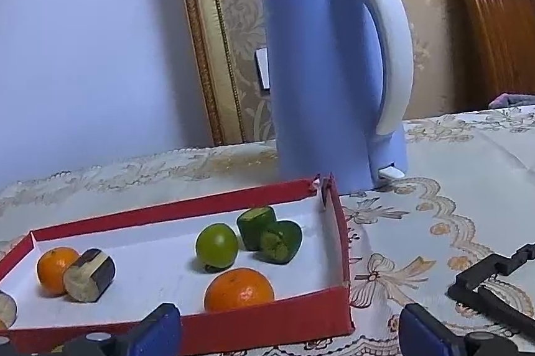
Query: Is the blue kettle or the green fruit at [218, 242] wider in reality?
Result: the blue kettle
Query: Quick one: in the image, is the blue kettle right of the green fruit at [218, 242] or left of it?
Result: right
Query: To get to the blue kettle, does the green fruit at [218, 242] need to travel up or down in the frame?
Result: up
